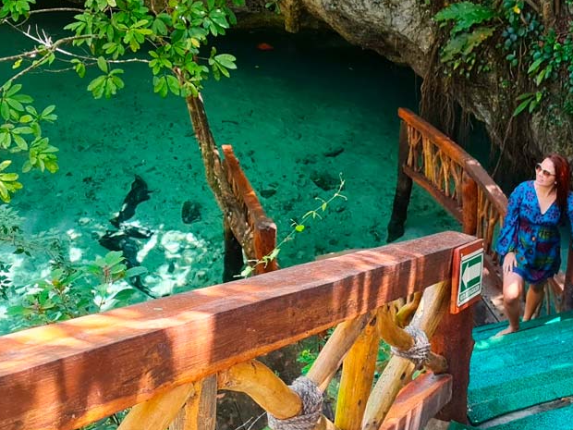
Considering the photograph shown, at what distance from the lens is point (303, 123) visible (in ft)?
35.7

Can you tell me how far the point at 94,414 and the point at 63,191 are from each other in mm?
8733

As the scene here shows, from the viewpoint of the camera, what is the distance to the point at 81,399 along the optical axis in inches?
49.7

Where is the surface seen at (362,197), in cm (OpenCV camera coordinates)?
(105, -24, 1001)

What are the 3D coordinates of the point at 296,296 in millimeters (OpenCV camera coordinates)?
(25, 187, 1710)

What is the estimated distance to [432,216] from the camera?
9.98 m

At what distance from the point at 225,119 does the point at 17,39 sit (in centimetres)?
391

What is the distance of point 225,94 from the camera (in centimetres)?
1126

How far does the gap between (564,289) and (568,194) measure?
1.49m

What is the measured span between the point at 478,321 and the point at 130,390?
6.97m

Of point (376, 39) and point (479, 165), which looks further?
point (376, 39)

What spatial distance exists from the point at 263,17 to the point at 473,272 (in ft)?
33.1

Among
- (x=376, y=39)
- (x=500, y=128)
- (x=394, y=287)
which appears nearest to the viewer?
(x=394, y=287)

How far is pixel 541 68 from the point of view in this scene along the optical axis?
7.67m

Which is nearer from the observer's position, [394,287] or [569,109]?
[394,287]

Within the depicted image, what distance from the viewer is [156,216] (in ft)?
31.2

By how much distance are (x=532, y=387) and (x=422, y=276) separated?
1.39 m

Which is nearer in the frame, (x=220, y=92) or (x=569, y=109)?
(x=569, y=109)

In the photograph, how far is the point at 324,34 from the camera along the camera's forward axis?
1221 cm

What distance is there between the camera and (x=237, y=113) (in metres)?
10.9

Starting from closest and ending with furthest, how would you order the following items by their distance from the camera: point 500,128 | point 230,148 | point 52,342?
point 52,342 < point 230,148 < point 500,128

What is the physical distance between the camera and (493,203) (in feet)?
20.8

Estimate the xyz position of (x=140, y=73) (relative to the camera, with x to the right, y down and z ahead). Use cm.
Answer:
(-218, -214, 1155)
